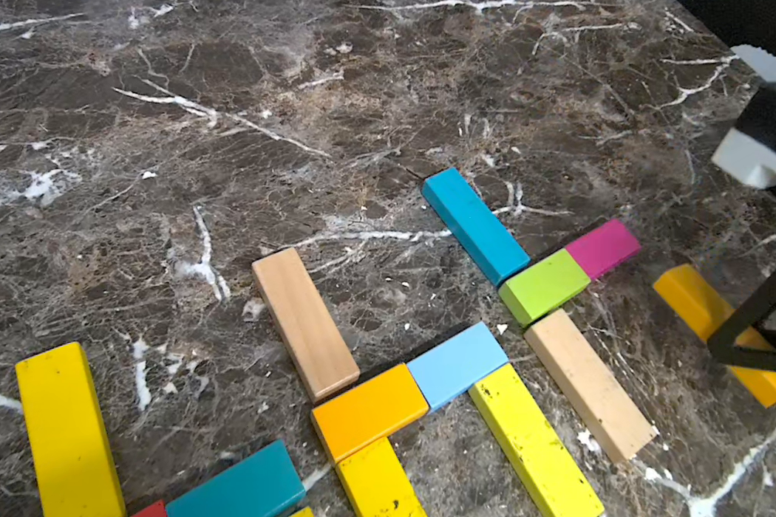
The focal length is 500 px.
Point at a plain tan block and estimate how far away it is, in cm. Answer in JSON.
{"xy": [306, 323], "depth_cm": 29.4}
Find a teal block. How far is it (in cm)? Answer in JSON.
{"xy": [236, 501], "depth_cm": 23.9}
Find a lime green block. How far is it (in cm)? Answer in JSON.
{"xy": [542, 284], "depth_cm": 34.0}
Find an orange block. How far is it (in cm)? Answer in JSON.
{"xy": [370, 411], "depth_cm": 27.3}
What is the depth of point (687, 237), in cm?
41.2
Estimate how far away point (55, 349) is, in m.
0.259
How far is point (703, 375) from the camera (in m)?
0.347
